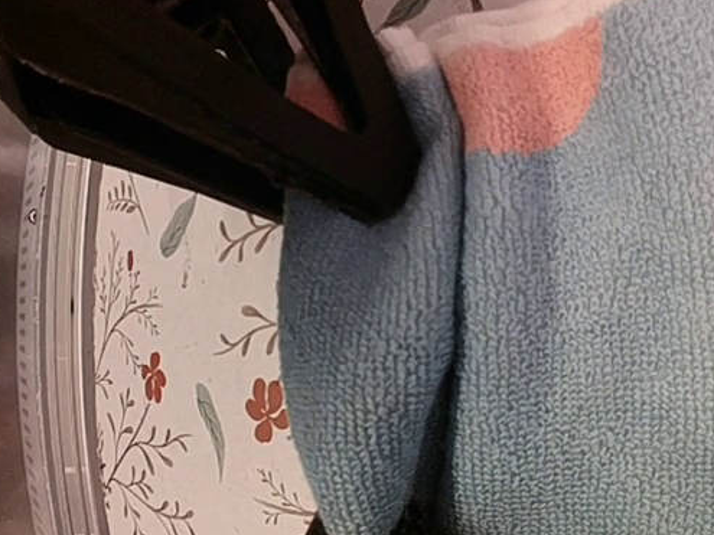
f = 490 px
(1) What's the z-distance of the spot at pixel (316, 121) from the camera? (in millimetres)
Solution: 79 millimetres
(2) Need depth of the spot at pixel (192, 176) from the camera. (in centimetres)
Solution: 9.8 centimetres
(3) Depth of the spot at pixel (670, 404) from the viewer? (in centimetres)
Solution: 6.9 centimetres
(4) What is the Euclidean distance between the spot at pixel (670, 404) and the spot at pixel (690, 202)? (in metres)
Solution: 0.034 metres
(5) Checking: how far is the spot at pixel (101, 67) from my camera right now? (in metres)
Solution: 0.061 metres
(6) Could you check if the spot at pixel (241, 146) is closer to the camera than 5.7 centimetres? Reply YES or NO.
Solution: NO
